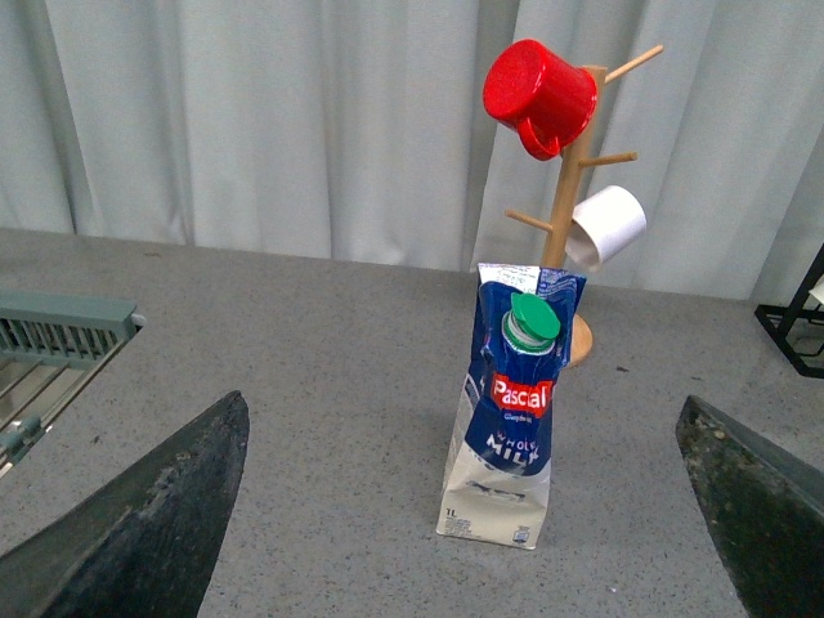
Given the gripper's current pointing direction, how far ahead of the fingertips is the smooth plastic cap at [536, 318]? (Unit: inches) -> I'd say 6.5 inches.
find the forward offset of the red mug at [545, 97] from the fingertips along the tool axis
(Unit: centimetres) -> About 35.1 centimetres along the axis.
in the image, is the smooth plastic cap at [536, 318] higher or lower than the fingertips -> In the image, the smooth plastic cap at [536, 318] appears higher than the fingertips.
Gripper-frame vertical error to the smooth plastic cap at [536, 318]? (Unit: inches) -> You'd move 3.0 inches down.
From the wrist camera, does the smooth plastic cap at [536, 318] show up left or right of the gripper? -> I'm going with right.
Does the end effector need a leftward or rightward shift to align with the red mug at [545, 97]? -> Right, judging by the image.
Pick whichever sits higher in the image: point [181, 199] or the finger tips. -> Point [181, 199] is higher in the image.
